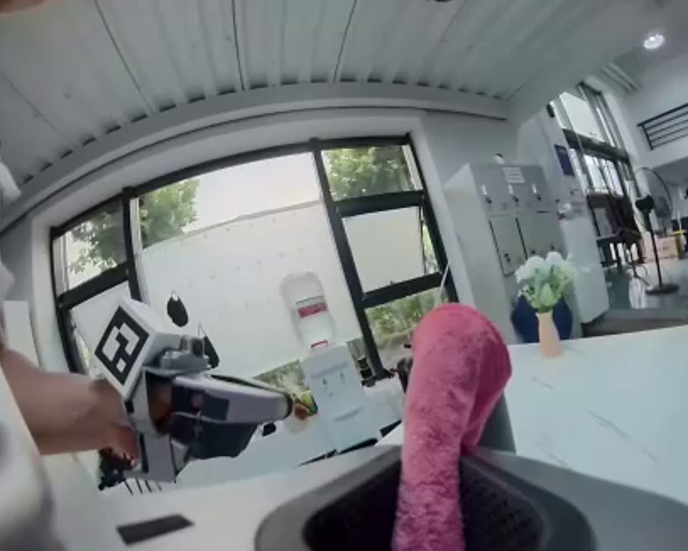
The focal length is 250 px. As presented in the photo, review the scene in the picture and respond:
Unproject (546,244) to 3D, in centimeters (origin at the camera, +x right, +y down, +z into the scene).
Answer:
(165.1, -32.9, 169.4)

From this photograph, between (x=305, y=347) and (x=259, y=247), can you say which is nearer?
(x=305, y=347)

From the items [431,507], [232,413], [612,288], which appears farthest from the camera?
[612,288]

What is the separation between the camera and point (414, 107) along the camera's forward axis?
7.414ft

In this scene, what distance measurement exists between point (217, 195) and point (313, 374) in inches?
69.13

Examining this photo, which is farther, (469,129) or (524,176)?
(469,129)

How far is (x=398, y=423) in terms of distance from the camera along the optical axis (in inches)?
69.23

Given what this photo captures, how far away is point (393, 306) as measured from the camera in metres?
2.247

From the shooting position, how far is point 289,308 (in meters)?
1.625

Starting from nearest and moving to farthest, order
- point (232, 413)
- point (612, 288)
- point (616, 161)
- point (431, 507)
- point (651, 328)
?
point (431, 507) → point (232, 413) → point (651, 328) → point (612, 288) → point (616, 161)

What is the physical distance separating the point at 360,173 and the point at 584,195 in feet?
10.143

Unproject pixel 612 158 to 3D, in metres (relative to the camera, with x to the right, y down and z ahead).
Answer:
(5.031, -2.727, 3.127)

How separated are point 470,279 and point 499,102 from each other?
225.1 cm

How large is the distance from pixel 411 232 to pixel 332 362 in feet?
4.850

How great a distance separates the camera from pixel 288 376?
2.069 meters

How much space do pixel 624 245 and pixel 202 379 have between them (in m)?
4.284

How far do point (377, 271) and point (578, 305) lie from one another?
6.218 feet

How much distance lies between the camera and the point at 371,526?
2.40 inches

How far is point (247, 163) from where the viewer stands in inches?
91.76

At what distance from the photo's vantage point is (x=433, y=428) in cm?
7.6

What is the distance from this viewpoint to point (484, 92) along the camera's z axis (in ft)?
7.483

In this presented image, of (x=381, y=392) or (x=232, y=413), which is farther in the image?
(x=381, y=392)

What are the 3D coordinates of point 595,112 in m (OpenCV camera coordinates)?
(4.902, -3.897, 3.342)
